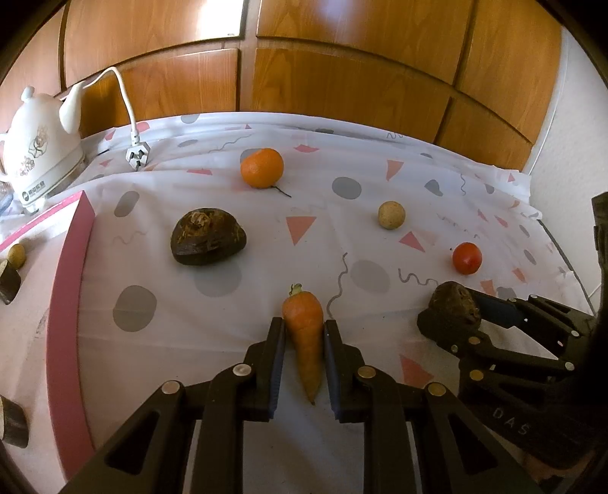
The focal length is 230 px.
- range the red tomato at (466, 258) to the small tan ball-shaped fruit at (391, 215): 0.078 m
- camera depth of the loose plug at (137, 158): 0.214 m
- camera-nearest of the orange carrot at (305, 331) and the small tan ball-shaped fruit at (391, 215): The orange carrot
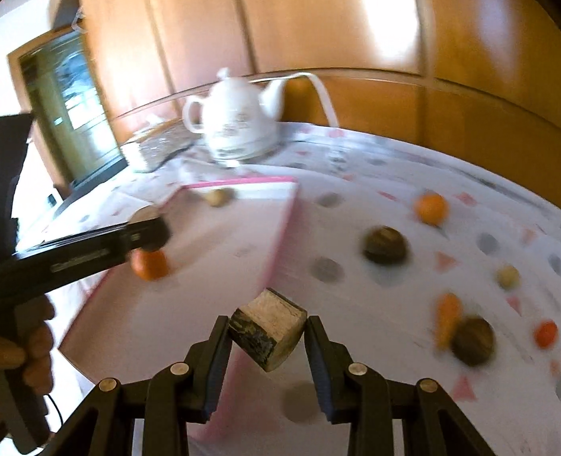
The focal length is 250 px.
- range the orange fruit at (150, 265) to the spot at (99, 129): 4.214 m
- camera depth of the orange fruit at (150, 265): 0.222 m
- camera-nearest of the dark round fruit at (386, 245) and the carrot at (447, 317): The carrot
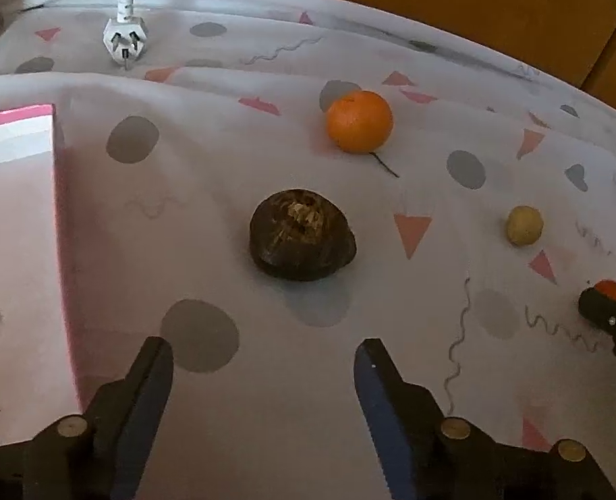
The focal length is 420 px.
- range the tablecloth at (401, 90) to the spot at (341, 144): 0.069 m
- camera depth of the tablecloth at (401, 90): 0.265 m
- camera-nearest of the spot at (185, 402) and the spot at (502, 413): The spot at (185, 402)
